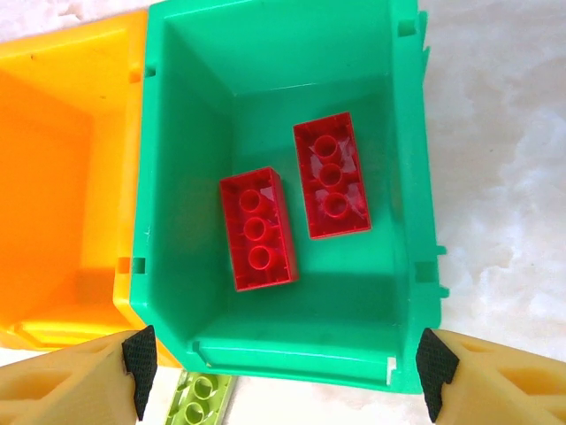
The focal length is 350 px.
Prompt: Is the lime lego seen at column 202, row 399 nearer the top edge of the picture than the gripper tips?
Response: no

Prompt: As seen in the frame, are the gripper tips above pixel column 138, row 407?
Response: yes

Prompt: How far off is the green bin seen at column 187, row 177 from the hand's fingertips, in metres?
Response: about 0.114 metres

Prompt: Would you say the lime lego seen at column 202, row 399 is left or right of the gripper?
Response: left

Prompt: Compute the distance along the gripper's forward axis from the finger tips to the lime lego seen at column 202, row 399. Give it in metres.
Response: about 0.069 metres

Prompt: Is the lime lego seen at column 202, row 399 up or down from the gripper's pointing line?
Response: down

